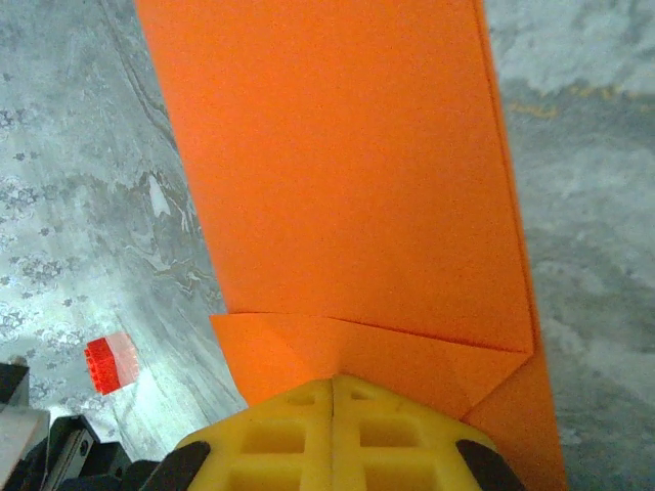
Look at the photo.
Operator: Tell me which of the spot at (126, 85) and the spot at (237, 179) sits nearer to the lens.
(A) the spot at (126, 85)
(B) the spot at (237, 179)
Robot: B
Operator: Find the depth of the spot at (256, 398).
(A) 34 millimetres
(B) 135 millimetres
(C) 68 millimetres
Robot: B
Operator: Find the depth of the spot at (75, 421).
(A) 91 millimetres
(B) 163 millimetres
(C) 516 millimetres
(D) 290 millimetres
Robot: B
Operator: So which is further, the spot at (494, 255) or the spot at (369, 338)?
(A) the spot at (494, 255)
(B) the spot at (369, 338)
Robot: B
Operator: how far apart the spot at (300, 87) and the spot at (256, 398)
(A) 102 millimetres
(B) 68 millimetres
(C) 45 millimetres
(D) 30 millimetres
Robot: A
Operator: Tell me the distance from the viewpoint to the spot at (300, 87).
(A) 122 millimetres
(B) 77 millimetres
Robot: B
